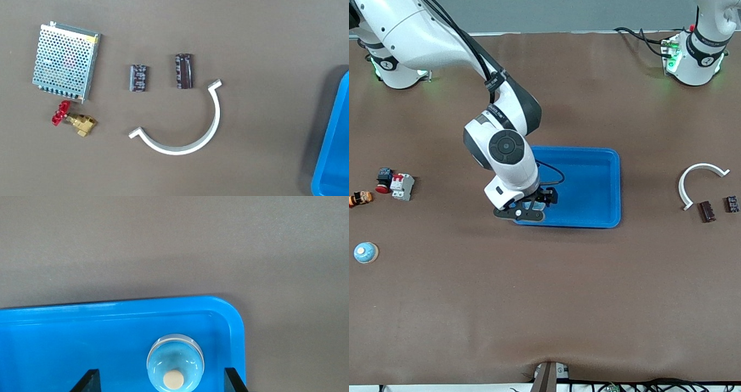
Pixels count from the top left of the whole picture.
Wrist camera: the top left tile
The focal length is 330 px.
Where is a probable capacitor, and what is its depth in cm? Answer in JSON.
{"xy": [185, 70], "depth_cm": 59.0}
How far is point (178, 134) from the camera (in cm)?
63.8
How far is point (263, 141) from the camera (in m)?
0.63
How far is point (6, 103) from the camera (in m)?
0.65
